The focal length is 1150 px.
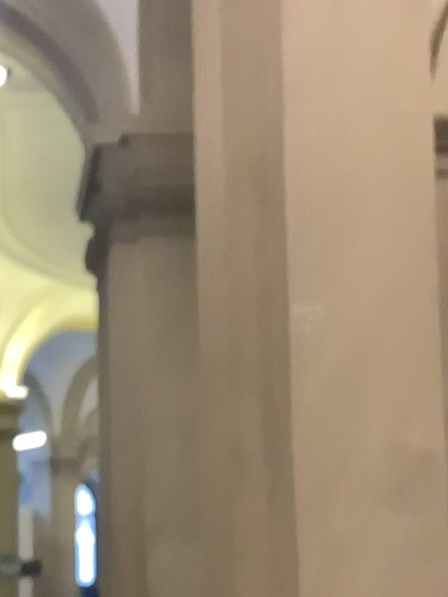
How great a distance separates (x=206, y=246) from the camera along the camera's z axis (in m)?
4.55

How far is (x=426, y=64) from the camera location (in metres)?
4.39

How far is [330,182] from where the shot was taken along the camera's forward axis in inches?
162

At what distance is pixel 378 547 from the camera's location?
389 cm

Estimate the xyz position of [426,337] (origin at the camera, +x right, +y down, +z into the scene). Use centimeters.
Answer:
(71, 14, 412)

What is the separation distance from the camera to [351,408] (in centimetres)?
396

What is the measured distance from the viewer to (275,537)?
390 centimetres

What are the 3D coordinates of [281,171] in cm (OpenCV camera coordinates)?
(19, -43, 410)

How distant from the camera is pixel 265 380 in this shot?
4059 mm

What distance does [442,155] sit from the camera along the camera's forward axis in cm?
429

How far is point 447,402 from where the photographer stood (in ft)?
13.6
